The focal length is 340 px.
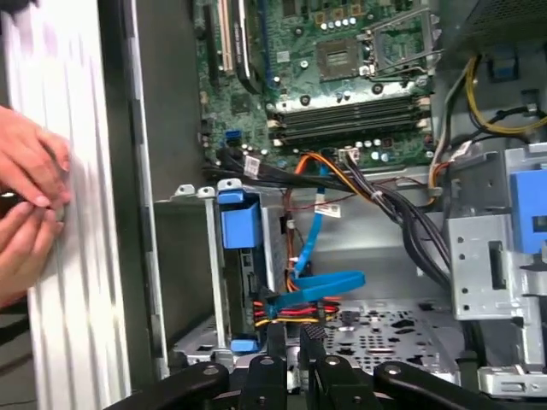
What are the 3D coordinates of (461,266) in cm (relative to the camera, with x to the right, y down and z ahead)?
(11.3, 3.4, 19.9)

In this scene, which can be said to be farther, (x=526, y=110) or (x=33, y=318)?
(x=33, y=318)

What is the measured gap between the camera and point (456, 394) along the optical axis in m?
0.10

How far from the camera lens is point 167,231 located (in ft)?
0.97

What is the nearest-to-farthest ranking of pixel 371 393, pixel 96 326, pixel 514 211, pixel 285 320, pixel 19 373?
pixel 371 393, pixel 514 211, pixel 285 320, pixel 96 326, pixel 19 373

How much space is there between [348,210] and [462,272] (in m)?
0.18

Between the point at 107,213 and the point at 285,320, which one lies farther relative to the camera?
the point at 107,213

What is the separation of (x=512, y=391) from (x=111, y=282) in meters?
0.43

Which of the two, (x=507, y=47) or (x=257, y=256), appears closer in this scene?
(x=257, y=256)

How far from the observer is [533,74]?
0.32m

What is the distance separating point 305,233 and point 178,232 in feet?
0.46

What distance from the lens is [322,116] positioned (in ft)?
1.16

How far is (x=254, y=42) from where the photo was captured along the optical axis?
0.32 m

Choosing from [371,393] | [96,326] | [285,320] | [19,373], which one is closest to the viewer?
[371,393]

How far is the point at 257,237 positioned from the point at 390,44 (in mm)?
250

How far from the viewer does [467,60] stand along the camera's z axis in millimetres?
322

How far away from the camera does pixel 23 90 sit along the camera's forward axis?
0.47 m

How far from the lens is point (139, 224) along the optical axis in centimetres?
23.6

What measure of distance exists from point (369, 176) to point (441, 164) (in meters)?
0.07

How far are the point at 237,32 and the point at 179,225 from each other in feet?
0.61

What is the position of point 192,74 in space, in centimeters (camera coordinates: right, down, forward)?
(-8.7, -14.9, 37.4)

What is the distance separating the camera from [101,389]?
45.0 centimetres

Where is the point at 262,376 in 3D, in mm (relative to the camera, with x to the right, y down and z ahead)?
(-3, 51, 104)
